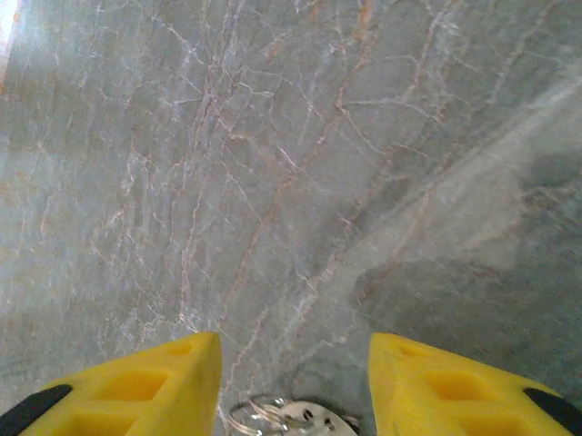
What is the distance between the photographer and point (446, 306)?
0.310ft

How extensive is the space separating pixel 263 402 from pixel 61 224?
0.659 feet

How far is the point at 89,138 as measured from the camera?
0.22 m

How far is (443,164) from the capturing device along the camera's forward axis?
0.308 feet

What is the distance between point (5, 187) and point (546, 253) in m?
0.41

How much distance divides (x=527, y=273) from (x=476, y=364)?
1.07 inches

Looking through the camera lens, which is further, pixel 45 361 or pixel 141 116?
pixel 45 361

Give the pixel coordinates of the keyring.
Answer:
(292, 421)

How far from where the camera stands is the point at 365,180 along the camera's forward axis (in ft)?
0.35

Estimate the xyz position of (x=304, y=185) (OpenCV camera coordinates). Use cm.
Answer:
(0.3, -1.0, 12.1)

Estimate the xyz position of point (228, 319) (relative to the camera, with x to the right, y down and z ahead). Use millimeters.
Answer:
(-27, 43, 147)

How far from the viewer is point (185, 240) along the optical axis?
16.2 centimetres

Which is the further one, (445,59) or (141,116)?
(141,116)

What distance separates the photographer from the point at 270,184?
0.13m

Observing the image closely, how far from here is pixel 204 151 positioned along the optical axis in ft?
0.50

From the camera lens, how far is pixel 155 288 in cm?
18.0

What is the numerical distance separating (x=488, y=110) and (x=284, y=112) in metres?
0.07

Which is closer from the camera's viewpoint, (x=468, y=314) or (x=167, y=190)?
(x=468, y=314)
